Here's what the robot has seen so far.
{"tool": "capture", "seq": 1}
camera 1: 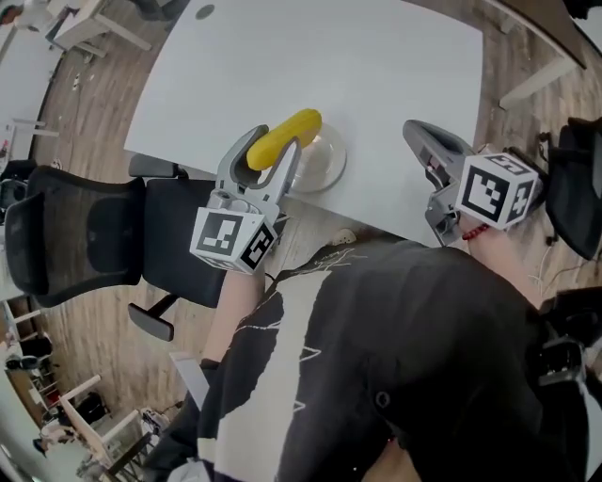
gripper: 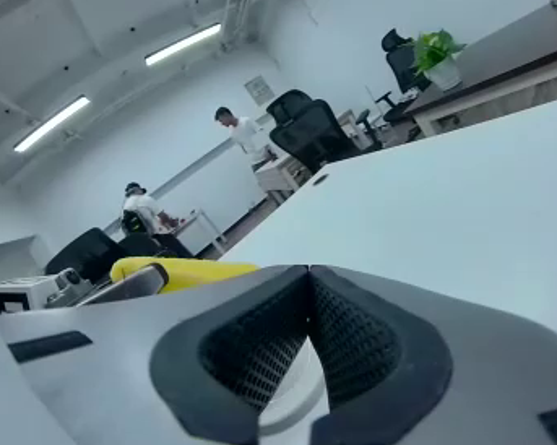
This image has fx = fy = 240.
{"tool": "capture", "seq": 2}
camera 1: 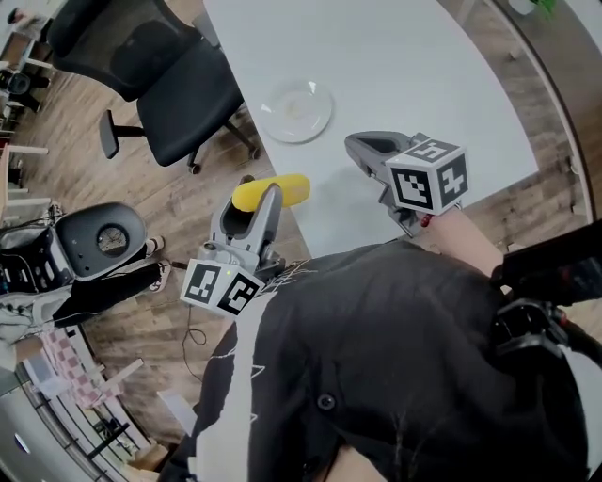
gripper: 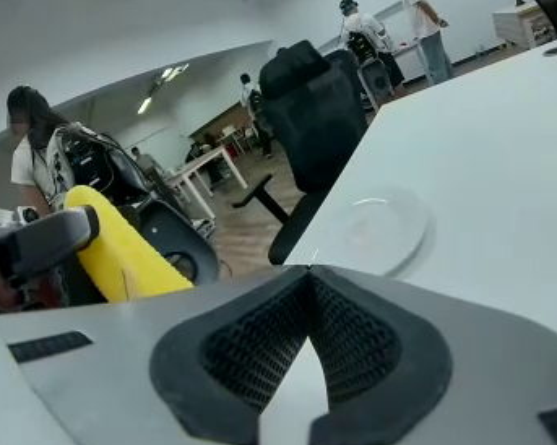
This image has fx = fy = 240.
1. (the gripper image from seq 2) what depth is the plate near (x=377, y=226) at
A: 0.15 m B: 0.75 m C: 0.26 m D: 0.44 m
C
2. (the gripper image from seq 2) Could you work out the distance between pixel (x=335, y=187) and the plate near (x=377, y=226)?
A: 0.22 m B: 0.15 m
B
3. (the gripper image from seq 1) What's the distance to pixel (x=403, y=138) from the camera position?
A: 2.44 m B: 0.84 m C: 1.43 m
A
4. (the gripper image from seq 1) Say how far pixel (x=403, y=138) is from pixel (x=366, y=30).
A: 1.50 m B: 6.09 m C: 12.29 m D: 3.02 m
A
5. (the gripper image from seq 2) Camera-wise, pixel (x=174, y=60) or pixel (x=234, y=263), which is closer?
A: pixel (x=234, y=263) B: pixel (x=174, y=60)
A
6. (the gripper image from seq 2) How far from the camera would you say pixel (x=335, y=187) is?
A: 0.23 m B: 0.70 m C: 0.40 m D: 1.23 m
C
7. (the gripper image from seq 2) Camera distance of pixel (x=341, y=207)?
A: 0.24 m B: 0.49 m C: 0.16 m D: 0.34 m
D
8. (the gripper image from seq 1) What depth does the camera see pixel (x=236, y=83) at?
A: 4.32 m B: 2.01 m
A
